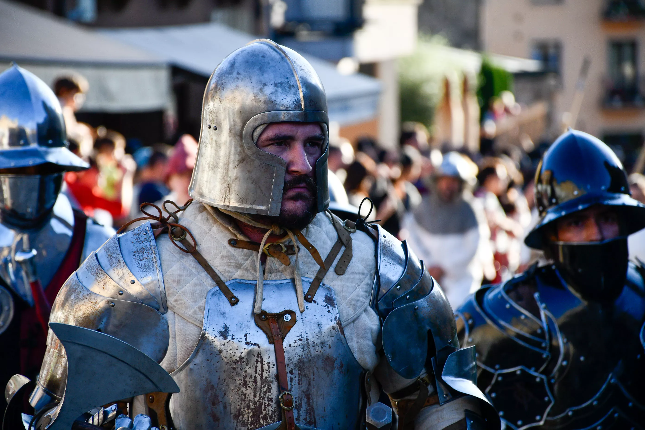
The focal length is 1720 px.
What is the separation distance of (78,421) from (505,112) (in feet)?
134

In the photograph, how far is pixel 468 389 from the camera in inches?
220

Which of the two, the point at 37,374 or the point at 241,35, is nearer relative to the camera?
the point at 37,374

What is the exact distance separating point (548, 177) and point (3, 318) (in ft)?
7.76

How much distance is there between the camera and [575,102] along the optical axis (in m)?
31.4

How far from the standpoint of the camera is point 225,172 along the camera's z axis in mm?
5312

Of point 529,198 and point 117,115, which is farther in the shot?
point 117,115

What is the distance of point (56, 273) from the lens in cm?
728

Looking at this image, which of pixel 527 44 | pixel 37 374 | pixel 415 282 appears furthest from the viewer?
pixel 527 44

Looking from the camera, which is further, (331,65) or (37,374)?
(331,65)

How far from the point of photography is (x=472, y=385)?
224 inches

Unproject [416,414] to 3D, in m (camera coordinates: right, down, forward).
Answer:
(0.31, 0.66, 5.67)

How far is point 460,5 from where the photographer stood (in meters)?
74.8

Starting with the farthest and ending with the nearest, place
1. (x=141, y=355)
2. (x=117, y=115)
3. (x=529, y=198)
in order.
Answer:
(x=117, y=115) → (x=529, y=198) → (x=141, y=355)

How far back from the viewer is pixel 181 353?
5.02 meters

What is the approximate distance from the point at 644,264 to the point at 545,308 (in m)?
0.95

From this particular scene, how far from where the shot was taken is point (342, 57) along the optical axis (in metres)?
33.1

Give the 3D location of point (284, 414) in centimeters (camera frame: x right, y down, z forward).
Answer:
(-11, 59, 504)

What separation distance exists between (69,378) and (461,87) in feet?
165

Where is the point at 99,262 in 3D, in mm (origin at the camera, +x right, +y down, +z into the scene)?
(-676, 143, 5219)

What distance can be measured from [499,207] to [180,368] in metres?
12.3

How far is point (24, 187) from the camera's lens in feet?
23.9

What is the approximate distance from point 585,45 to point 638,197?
5900cm
